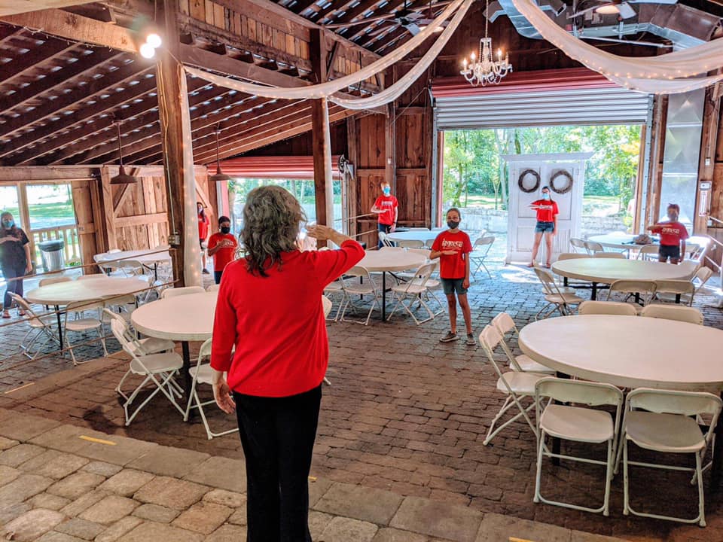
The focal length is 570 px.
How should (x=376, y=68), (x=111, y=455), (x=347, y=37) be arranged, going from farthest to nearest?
(x=347, y=37)
(x=376, y=68)
(x=111, y=455)

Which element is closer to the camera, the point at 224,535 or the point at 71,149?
the point at 224,535

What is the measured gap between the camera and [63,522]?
9.42ft

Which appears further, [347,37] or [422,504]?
[347,37]

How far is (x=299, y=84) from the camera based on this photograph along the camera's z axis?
9.27 meters

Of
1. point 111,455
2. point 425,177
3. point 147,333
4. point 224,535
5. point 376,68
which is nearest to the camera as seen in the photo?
point 224,535

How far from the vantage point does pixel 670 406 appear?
2939 mm

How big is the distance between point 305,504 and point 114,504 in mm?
1301

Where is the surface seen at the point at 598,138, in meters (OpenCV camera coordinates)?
(8.51, -4.75, 20.41)

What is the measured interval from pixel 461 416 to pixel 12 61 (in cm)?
650

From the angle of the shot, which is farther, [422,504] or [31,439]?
[31,439]

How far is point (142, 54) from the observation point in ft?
18.9

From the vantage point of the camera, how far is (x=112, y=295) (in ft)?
20.2

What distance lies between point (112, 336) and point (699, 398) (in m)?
6.22

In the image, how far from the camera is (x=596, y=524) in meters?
3.01

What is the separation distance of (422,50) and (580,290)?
6606 mm

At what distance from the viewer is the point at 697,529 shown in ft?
9.62

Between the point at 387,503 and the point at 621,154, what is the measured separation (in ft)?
66.0

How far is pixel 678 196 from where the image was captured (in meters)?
10.3

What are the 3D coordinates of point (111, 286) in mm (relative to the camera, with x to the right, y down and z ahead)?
(-2899, 179, 6598)

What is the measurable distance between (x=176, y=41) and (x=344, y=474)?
470 centimetres

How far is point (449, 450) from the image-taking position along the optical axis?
3885 mm

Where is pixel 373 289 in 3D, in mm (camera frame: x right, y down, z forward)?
(153, 242, 7445)
